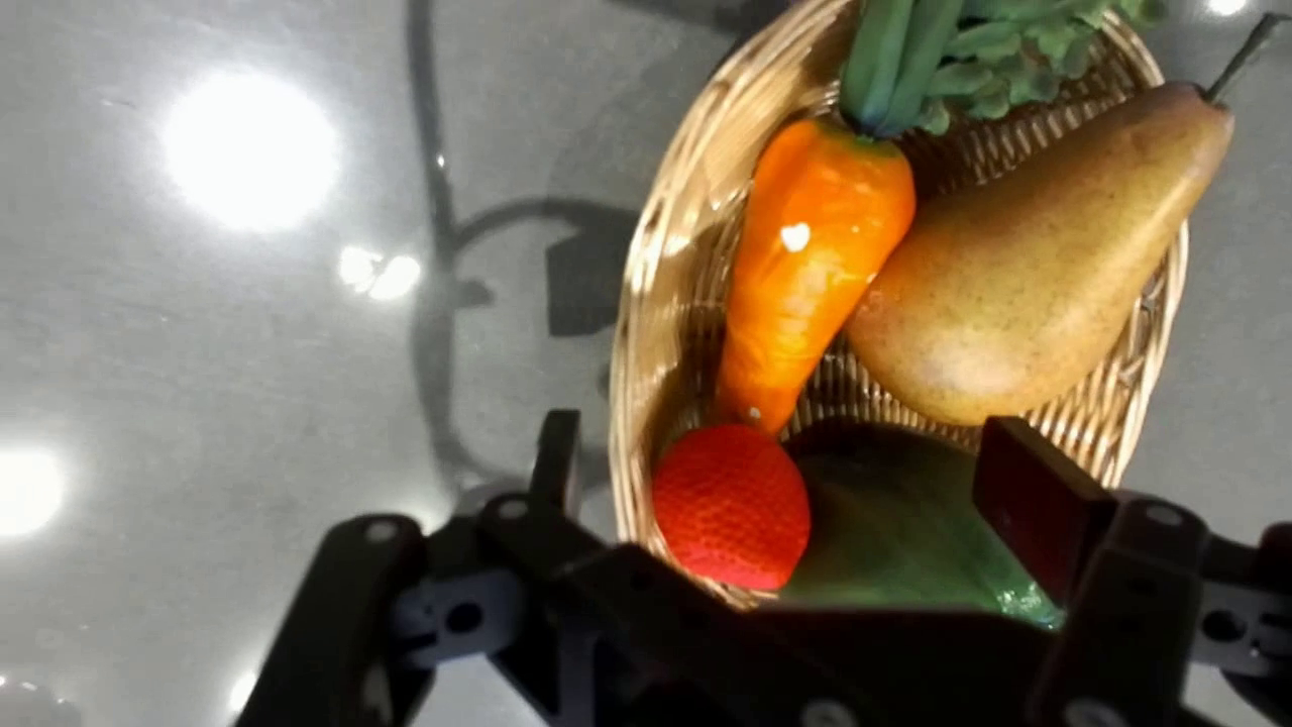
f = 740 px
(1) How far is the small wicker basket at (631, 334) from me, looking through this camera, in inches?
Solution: 6.9 inches.
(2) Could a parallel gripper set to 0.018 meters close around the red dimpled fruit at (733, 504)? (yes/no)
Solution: No.
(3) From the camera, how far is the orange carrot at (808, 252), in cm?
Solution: 18.8 centimeters.
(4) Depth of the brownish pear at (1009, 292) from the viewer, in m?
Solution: 0.188 meters.
